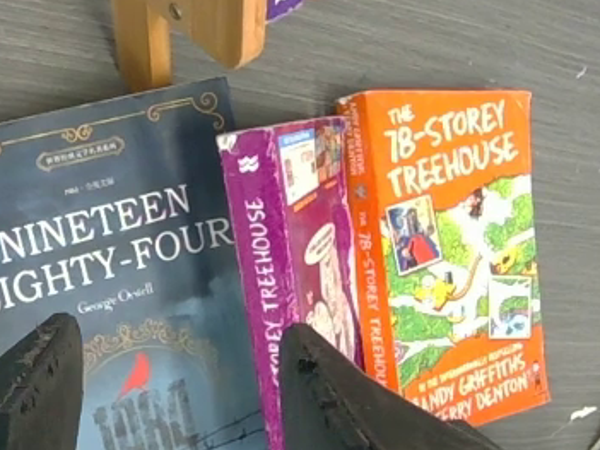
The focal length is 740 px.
- The spot at pixel (277,93) or the spot at pixel (429,447), farther from camera? Answer in a sentence.
- Ranking the spot at pixel (277,93) and the spot at pixel (429,447) by depth, the farther comes out as the spot at pixel (277,93).
- quick check: the spot at pixel (428,356) or the spot at pixel (578,182) closer to cam? Answer in a sentence.
- Of the spot at pixel (428,356) and the spot at pixel (578,182), nearest the camera position is the spot at pixel (428,356).
- From this vantage point, how far off is the spot at pixel (447,5)? Answer in a sentence.
- The spot at pixel (447,5) is at a depth of 48.5 cm.
- How far does the spot at pixel (375,290) lie from the point of view of this shot? Answer in a sentence.
- The camera is separated from the spot at pixel (375,290) by 41.4 cm.
- depth from camera for the spot at pixel (19,437)
Answer in a sentence.
- The picture puts the spot at pixel (19,437) at a depth of 8.8 cm.
